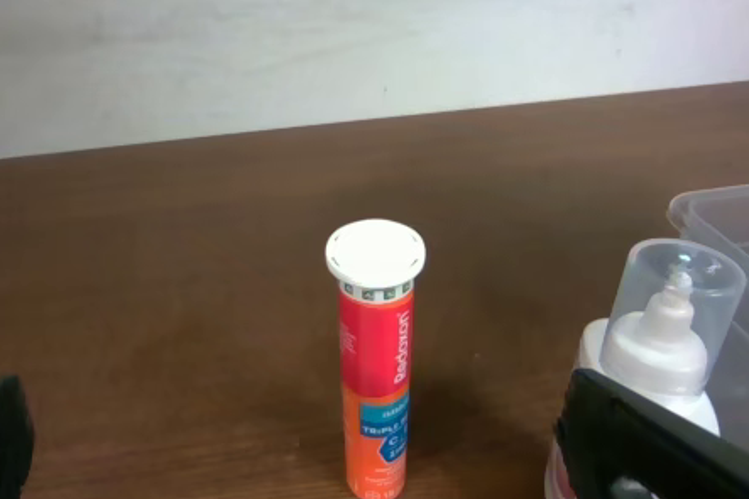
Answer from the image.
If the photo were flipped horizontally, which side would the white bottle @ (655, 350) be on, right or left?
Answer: left
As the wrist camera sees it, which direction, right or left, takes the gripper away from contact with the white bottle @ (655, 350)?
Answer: left
